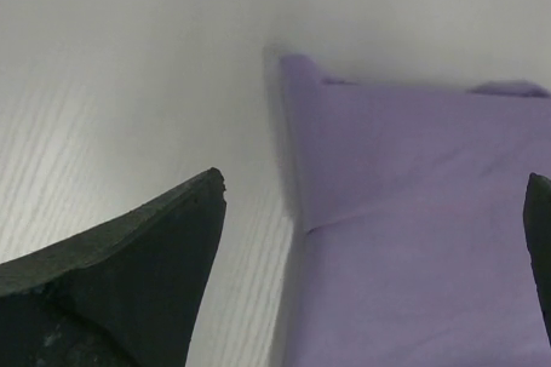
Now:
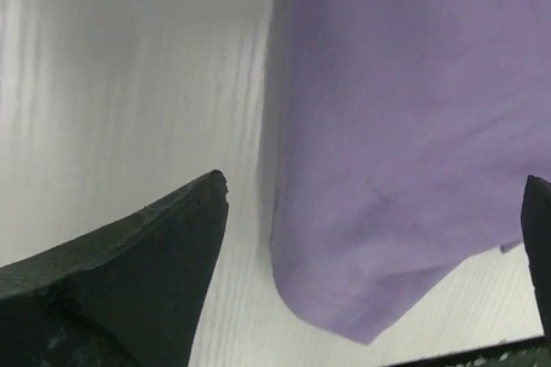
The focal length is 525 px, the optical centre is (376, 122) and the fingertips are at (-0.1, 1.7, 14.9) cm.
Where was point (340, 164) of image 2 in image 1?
[326, 353]
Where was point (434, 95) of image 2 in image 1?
[396, 311]
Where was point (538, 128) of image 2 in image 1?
[469, 342]
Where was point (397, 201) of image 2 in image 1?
out of view
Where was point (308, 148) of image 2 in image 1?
[306, 337]
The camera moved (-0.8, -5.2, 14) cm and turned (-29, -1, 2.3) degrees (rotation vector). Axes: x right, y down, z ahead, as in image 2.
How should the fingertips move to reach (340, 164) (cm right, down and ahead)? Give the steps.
In image 1: (326, 353)
Lens distortion: small
Corrected for the turn = (326, 353) rotated by (29, 1, -2.3) degrees = (342, 75)
Parallax in y = 75 - 164 = -89 px
Pixels from centre = 75 - 122 = -47 px
Depth = (focal length × move down - pixels from centre × move ahead) / parallax = (525 × (-5.2) - (-47) × 14) / (-89) = (-2730 - (-658)) / (-89) = -2072 / (-89) = 23.3 cm
Right of the camera = (x - centre x) × depth / focal length = (340 - 376) × 23.3 / 525 = -1.6 cm
Down from the camera = (y - centre y) × depth / focal length = (164 - 122) × 23.3 / 525 = 1.9 cm
Offset = (right, down, depth) - fingertips = (-1.6, 1.9, 23.3) - (-0.1, 1.7, 14.9) = (-1.5, 0.2, 8.4) cm
Would closing now pinch that exact spot? no
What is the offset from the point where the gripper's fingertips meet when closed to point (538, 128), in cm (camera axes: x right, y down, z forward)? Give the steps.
In image 1: (469, 342)
Lens distortion: small
Corrected for the turn = (469, 342) rotated by (29, 1, -2.3) degrees = (475, 61)
Parallax in y = 61 - 128 = -67 px
Pixels from centre = 61 - 122 = -61 px
Depth = (focal length × move down - pixels from centre × move ahead) / parallax = (525 × (-5.2) - (-61) × 14) / (-67) = (-2730 - (-854)) / (-67) = -1876 / (-67) = 28.0 cm
Right of the camera = (x - centre x) × depth / focal length = (538 - 376) × 28.0 / 525 = 8.6 cm
Down from the camera = (y - centre y) × depth / focal length = (128 - 122) × 28.0 / 525 = 0.3 cm
Offset = (right, down, depth) - fingertips = (8.6, 0.3, 28.0) - (-0.1, 1.7, 14.9) = (8.7, -1.4, 13.1) cm
Would closing now pinch that exact spot? no
